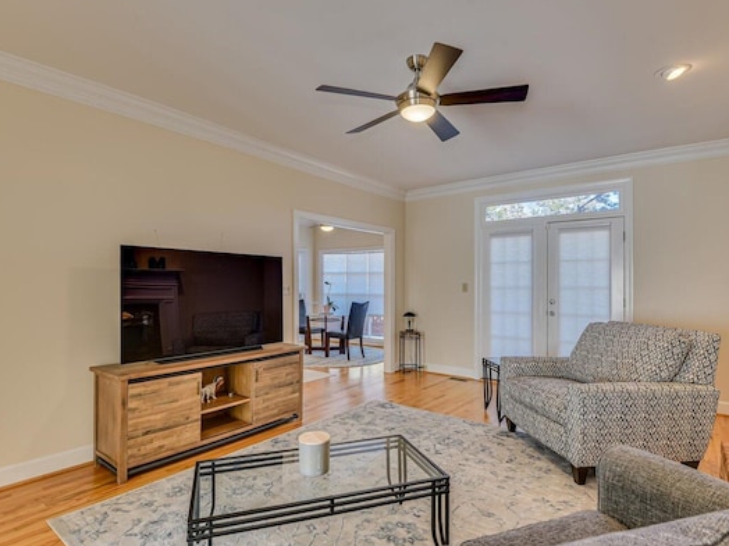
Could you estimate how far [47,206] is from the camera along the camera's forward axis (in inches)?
104

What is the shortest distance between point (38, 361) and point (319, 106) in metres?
2.60

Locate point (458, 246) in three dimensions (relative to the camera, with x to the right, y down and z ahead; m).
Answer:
(1.28, -0.36, 5.49)

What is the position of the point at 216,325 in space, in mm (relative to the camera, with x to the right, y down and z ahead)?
(-1193, 427, 3218)

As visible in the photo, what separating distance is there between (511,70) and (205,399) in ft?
10.6

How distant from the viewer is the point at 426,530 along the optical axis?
1976 mm

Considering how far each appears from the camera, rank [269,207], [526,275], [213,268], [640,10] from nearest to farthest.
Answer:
[640,10] < [213,268] < [269,207] < [526,275]

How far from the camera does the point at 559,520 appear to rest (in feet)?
4.04

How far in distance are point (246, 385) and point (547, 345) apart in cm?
348

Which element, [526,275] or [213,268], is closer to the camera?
[213,268]

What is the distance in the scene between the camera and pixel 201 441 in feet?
9.52

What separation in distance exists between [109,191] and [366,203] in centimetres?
307

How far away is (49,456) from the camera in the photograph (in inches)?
102

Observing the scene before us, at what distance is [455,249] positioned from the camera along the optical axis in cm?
552

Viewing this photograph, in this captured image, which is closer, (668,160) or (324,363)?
(668,160)

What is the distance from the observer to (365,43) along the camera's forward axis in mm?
2311

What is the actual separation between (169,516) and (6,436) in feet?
4.08

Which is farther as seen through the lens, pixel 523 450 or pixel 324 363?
pixel 324 363

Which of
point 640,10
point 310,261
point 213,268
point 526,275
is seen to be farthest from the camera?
point 310,261

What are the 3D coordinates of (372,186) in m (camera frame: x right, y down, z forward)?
(0.10, -1.14, 5.35)

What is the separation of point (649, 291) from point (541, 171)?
1.75 metres

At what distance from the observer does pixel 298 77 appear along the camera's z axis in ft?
8.79

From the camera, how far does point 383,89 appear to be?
9.35 ft
